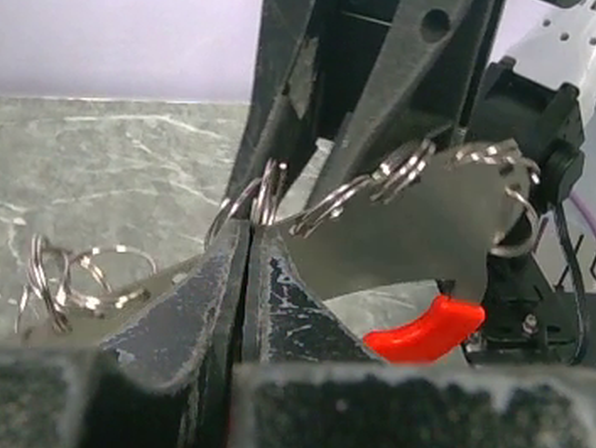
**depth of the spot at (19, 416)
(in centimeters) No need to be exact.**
~3 centimeters.

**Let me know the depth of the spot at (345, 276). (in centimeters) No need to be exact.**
~18 centimeters.

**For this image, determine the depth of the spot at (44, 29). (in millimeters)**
~672 millimeters.

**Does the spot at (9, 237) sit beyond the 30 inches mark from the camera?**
No.

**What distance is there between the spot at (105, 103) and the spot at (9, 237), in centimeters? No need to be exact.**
~21 centimeters.

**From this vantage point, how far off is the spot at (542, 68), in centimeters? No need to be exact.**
~43 centimeters.

